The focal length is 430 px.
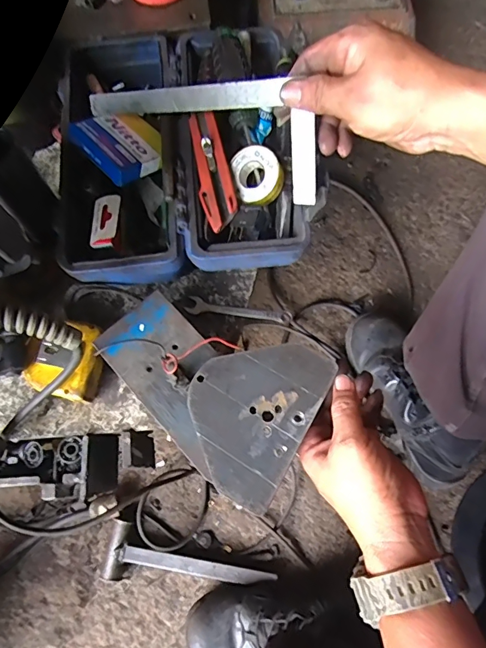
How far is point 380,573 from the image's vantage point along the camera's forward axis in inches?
11.70

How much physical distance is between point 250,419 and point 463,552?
42.4 cm

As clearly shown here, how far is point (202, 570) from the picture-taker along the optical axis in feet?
2.088

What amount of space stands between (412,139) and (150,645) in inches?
28.67

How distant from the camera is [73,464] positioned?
42.2 cm

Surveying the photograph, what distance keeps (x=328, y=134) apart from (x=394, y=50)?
8.0 centimetres

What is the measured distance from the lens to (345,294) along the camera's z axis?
78.5 cm

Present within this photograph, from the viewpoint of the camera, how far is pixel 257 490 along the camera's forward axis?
13.72 inches

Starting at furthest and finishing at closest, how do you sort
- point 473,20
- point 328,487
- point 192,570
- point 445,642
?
point 473,20, point 192,570, point 328,487, point 445,642

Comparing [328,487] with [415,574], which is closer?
[415,574]

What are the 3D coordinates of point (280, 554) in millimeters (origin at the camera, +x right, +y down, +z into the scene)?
(57, 351, 662)

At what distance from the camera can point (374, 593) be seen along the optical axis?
296mm

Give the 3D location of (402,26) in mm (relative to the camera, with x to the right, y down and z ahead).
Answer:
(213, -395, 578)

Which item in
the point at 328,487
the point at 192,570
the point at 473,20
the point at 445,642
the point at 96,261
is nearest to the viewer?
the point at 445,642

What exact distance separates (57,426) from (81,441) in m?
0.030

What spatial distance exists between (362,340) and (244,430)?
1.272 feet

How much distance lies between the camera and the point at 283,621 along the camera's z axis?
0.562 meters

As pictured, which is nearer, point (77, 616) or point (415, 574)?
point (415, 574)

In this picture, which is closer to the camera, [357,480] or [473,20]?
[357,480]

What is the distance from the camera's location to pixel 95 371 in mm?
418

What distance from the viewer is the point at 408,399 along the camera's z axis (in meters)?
0.620

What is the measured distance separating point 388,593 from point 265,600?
36.4cm

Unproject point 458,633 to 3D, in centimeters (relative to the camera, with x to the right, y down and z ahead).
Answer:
(13.4, 19.3, 27.1)
